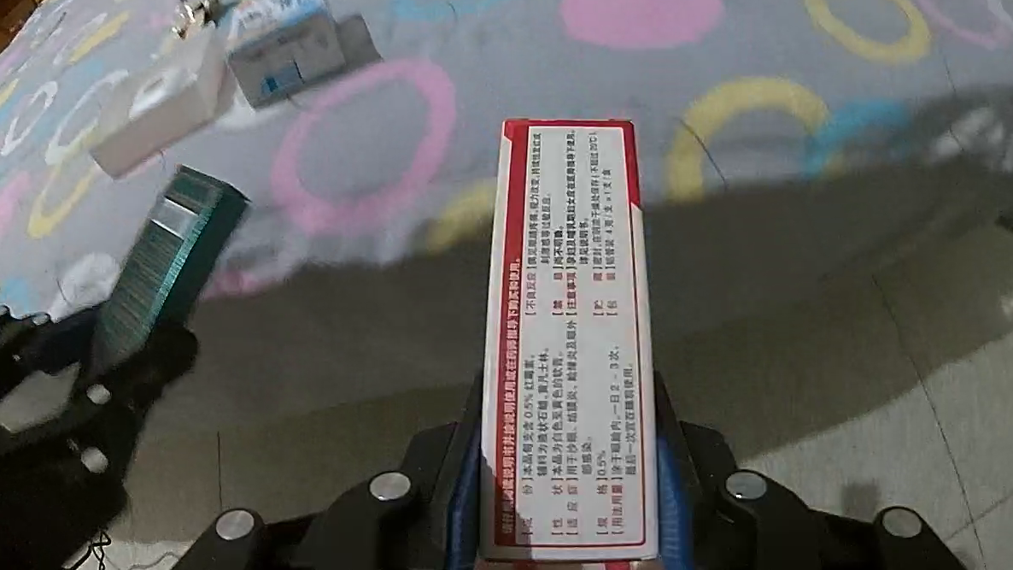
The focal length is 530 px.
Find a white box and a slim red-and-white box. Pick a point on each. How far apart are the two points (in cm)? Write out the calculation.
White box: pixel (283, 45), depth: about 24.1 cm
Slim red-and-white box: pixel (568, 427), depth: about 9.2 cm
Gap in the image plane: about 21.7 cm
Depth gap = 24.1 - 9.2 = 14.9 cm
Total distance = sqrt(gap in the image plane^2 + depth gap^2) = sqrt(21.7^2 + 14.9^2) = 26.3 cm
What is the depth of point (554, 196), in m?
0.114
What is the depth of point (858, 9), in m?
0.286
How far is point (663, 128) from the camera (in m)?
0.245
